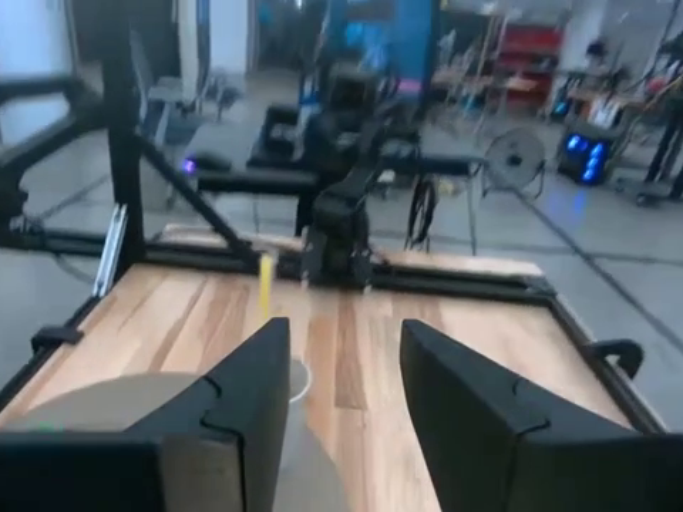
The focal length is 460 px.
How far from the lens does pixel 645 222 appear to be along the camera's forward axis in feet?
13.07

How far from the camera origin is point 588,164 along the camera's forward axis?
455.1cm

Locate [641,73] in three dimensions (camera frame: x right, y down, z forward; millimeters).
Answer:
(2749, -1688, 4489)

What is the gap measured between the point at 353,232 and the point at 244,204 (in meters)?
0.46

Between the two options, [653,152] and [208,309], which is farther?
[653,152]

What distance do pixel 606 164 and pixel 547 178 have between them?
1.726 feet

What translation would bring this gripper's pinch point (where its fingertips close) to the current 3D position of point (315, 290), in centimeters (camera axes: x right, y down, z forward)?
(-4.7, 3.9, 66.2)

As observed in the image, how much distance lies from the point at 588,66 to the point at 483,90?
3.201 ft

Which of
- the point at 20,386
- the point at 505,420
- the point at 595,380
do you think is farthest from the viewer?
the point at 595,380

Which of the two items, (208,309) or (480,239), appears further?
(480,239)

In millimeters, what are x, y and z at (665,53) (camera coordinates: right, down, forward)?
(2748, -1731, 4171)

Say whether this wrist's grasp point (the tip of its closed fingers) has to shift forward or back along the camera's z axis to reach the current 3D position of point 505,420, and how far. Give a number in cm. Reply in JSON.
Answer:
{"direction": "back", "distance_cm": 4.5}

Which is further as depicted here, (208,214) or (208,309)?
(208,214)

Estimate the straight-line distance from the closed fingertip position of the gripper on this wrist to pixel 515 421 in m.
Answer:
0.05

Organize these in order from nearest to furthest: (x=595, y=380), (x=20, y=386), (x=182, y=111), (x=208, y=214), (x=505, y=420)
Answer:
(x=505, y=420) → (x=20, y=386) → (x=595, y=380) → (x=208, y=214) → (x=182, y=111)

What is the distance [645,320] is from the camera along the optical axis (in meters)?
2.55

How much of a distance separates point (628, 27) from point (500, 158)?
1813 millimetres

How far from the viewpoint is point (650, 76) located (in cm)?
431.5

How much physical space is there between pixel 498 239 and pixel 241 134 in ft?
7.87

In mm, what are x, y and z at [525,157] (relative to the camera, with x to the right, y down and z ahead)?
(1551, -839, 4061)

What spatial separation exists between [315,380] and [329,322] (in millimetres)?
134

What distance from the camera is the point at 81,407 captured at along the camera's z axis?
0.48 m

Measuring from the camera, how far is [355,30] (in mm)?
1149

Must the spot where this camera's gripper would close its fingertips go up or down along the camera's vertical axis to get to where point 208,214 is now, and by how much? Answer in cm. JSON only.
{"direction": "up", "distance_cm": 8.8}

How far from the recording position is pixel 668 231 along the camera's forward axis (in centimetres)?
386.4

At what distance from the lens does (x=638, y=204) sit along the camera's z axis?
4.44 m

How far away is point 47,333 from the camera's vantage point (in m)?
0.57
